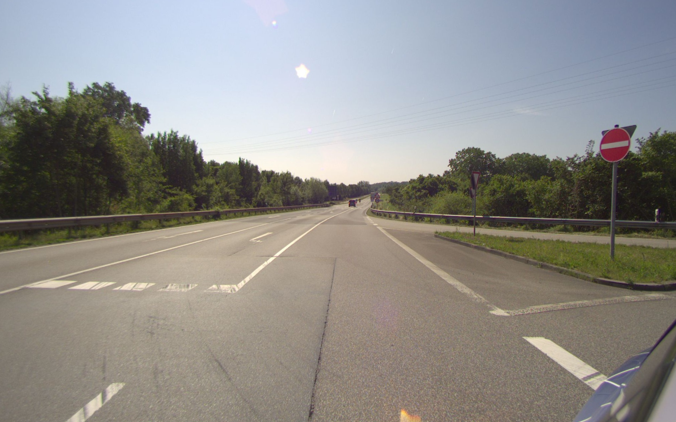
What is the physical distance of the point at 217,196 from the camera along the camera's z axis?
5766 centimetres

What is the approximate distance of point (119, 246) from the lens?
10933 millimetres

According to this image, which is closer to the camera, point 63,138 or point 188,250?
point 188,250

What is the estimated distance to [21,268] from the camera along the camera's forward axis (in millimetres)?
7268

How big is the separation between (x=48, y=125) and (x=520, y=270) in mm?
18790

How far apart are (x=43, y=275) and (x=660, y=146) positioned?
28.7 meters

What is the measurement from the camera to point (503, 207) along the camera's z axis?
3034 cm

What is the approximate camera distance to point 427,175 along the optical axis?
197 ft

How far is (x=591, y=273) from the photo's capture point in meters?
7.05

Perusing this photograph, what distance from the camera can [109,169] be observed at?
1910 cm

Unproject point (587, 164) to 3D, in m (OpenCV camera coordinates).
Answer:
(16.45, -2.94, 23.37)

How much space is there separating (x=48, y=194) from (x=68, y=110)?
13.5 ft

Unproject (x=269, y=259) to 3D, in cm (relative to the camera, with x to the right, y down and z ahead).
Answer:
(-173, 118, 891)

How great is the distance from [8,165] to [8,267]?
1179cm

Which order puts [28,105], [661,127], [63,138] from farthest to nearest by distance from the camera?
[661,127] > [63,138] > [28,105]

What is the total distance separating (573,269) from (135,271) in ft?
29.5

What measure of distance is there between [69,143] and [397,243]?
1696 centimetres

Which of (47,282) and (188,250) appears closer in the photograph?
(47,282)

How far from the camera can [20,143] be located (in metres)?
15.6

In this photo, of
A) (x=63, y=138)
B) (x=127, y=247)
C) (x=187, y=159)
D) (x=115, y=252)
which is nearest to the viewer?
(x=115, y=252)

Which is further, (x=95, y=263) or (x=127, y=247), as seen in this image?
(x=127, y=247)

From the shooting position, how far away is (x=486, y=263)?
866cm

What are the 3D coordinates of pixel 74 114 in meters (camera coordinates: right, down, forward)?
(-13.01, -4.61, 17.11)
